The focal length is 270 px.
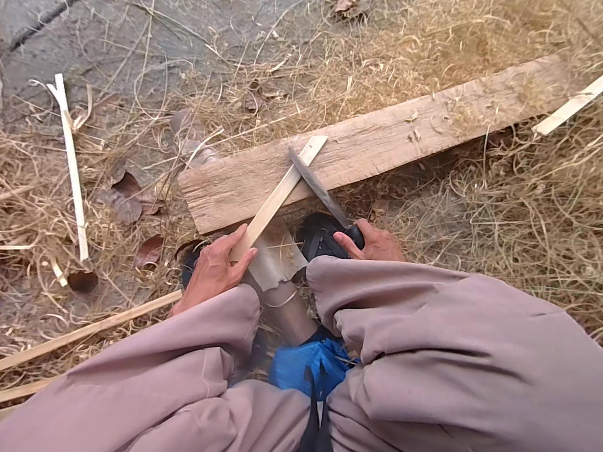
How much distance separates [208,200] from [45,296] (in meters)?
0.427

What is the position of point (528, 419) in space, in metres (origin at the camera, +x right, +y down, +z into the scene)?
(0.110, 0.094, 0.131)

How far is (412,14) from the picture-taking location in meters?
0.672

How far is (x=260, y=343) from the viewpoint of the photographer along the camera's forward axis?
586 mm

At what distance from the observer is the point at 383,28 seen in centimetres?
67.5

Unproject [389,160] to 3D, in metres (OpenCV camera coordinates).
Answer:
(0.178, -0.133, 0.550)

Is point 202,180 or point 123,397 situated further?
point 202,180

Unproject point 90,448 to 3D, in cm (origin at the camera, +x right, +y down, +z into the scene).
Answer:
(-11.6, 12.2, 14.9)

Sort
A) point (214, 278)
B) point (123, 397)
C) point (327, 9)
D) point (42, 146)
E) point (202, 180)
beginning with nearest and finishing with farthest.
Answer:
point (123, 397) → point (214, 278) → point (202, 180) → point (42, 146) → point (327, 9)

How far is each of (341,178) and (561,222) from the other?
18.78 inches

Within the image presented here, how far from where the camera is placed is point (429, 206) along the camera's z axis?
0.636 m

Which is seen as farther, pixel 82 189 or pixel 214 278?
pixel 82 189

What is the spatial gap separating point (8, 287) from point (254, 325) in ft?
1.817

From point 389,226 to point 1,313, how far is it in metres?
0.855

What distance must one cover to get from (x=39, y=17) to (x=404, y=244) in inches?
39.88

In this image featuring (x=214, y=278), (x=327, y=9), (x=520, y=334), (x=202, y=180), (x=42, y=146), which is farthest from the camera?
(x=327, y=9)

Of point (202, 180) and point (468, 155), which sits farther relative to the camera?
point (468, 155)

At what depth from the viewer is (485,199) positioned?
0.629 meters

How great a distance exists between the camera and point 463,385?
0.506 ft

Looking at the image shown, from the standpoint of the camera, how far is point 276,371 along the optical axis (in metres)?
0.508

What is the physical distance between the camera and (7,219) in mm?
573

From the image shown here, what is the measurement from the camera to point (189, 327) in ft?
0.992

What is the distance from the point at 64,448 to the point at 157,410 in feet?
0.171
